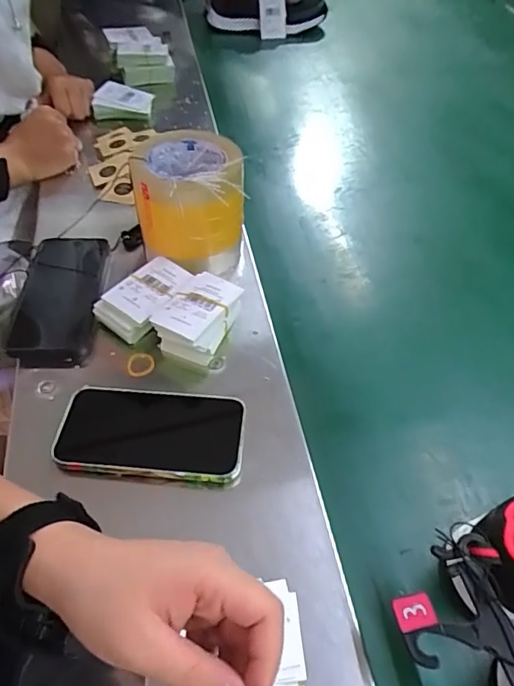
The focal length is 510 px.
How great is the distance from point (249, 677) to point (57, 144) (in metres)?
0.62

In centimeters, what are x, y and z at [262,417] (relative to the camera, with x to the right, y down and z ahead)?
(0.5, 6.6, 44.7)

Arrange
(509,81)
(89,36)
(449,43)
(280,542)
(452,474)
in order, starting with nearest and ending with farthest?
(280,542), (452,474), (509,81), (449,43), (89,36)

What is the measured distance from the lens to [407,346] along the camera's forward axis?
1.726 ft

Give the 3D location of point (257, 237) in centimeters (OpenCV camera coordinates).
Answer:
(0.0, -12.5, 60.0)

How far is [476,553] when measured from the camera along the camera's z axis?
320mm

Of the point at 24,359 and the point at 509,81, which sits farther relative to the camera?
the point at 509,81

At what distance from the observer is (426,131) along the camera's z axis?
0.79 meters

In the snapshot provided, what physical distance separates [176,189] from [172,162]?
0.07 metres

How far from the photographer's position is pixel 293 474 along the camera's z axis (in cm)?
40.8

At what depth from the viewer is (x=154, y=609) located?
0.22m

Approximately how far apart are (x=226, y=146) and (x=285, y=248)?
15.1 cm

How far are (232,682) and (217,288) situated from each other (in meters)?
0.33

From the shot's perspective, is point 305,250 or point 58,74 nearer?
point 305,250

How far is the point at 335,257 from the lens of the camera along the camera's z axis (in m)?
0.60

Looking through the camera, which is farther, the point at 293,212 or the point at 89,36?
the point at 89,36

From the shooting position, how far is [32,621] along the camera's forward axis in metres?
0.26

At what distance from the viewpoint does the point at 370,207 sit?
2.178ft

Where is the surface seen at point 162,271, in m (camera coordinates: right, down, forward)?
(-0.093, -0.070, 0.498)

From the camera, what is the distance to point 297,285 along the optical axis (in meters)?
0.56

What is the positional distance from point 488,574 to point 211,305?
0.30 m

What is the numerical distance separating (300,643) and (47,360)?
31.3cm

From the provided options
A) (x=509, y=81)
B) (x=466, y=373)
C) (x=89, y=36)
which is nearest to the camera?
(x=466, y=373)
